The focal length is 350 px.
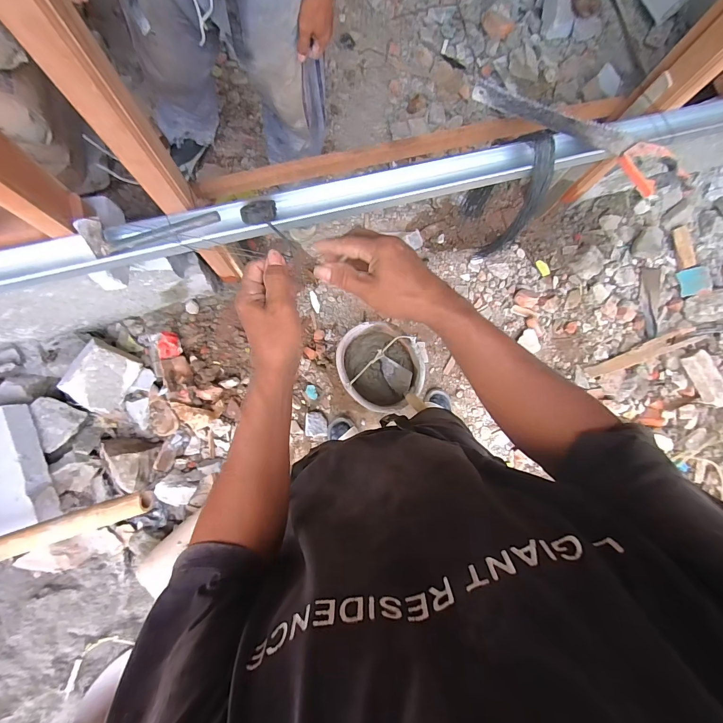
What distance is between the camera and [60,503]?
3.681ft

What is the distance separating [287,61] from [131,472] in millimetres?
1216

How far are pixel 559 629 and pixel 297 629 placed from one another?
0.462ft

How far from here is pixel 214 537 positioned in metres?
0.299

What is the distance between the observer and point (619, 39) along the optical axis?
1513 mm

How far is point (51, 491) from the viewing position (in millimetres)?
1085

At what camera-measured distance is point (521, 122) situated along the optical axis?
857 millimetres

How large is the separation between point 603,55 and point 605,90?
0.810 feet

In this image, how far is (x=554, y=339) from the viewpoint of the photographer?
52.65 inches

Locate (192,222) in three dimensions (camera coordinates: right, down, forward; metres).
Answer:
(-0.357, -0.293, 0.741)

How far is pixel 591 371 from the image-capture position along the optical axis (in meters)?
1.314

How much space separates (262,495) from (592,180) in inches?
54.08

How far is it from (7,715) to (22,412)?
0.820 meters

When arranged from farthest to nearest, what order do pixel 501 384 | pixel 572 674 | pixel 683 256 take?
pixel 683 256 > pixel 501 384 > pixel 572 674

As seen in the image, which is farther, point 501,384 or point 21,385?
point 21,385

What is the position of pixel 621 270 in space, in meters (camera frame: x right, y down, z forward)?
(0.990, -0.348, 1.337)

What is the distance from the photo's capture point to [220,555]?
0.295 metres

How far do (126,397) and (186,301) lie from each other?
1.245ft

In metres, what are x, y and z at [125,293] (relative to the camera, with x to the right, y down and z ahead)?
(-0.702, -0.202, 1.045)

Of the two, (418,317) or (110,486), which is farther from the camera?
(110,486)

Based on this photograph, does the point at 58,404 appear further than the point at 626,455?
Yes

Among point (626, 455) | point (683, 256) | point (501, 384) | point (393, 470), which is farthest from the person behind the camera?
point (683, 256)

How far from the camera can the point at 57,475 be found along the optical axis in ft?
3.577
